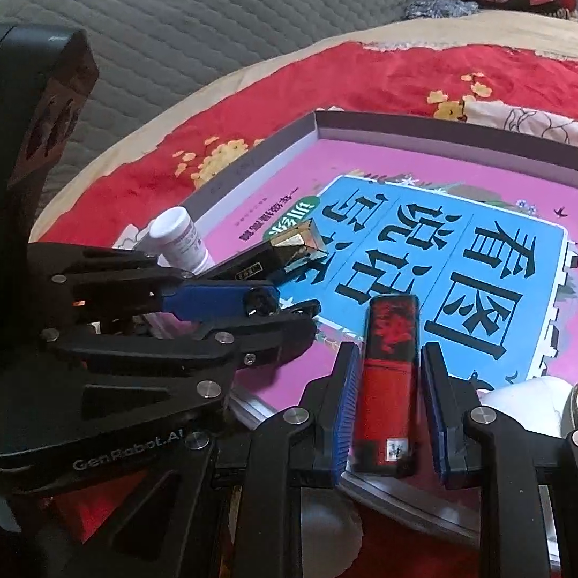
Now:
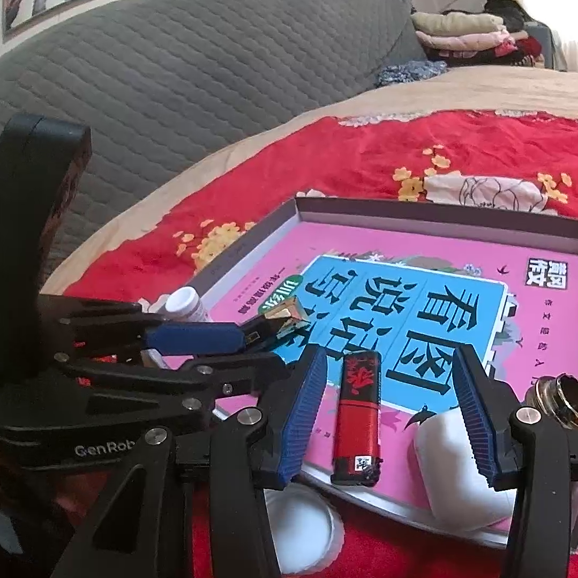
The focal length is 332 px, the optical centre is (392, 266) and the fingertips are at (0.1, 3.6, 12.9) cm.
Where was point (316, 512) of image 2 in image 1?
[332, 514]
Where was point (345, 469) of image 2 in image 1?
[374, 457]
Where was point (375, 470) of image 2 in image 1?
[412, 458]
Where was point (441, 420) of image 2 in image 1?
[503, 393]
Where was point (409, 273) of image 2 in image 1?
[451, 202]
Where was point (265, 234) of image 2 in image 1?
[276, 151]
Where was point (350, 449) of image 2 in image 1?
[380, 429]
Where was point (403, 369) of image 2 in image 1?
[447, 322]
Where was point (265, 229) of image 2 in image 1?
[277, 145]
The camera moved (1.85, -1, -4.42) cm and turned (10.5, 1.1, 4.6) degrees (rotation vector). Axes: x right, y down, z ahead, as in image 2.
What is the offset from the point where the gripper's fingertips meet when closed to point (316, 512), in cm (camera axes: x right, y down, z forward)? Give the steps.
Same point in image 1: (332, 514)
Lens distortion: noticeable, but triangulation still works here
Corrected for the turn = (332, 514) rotated by (-10.5, -1.1, -4.6) degrees = (340, 632)
Parallax in y = 632 - 512 = 120 px
Pixels from centre = 632 - 266 = 366 px
Depth = (focal length · move down - pixels from centre · move ahead) / parallax = (332 · (-1) - 366 · (-4.42)) / 120 = (-332 - (-1617.72)) / 120 = 1285.72 / 120 = 10.7 cm
Right of the camera ≈ -3.2 cm
Down from the camera ≈ 10.2 cm
From the fingertips = (right, down, depth) - fingertips = (-3.2, 10.2, 10.7) - (0.1, 3.6, 12.9) = (-3.3, 6.6, -2.2) cm
Would closing now pinch that exact spot? no
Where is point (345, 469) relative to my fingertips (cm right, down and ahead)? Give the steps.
Same point in image 1: (374, 457)
Lens distortion: too large to triangulate
Estimated depth ≈ 13.0 cm
Right of the camera ≈ -2.1 cm
Down from the camera ≈ 9.3 cm
From the fingertips = (right, down, depth) - fingertips = (-2.1, 9.3, 13.0) - (0.1, 3.6, 12.9) = (-2.2, 5.7, 0.1) cm
Would closing now pinch that exact spot? no
